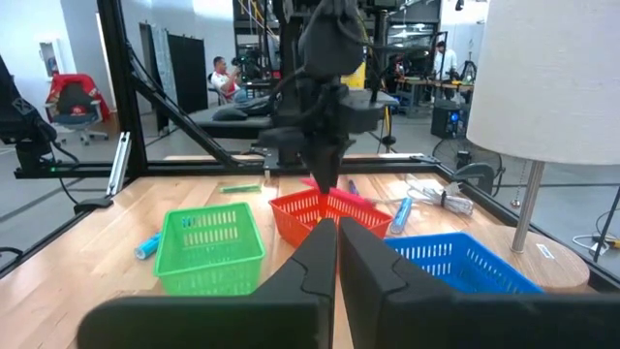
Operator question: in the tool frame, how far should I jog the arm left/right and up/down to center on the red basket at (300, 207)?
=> It's 2.1 cm to the left and 16.7 cm down in the gripper's frame.
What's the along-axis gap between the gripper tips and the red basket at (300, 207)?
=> 35.8 cm from the fingertips.
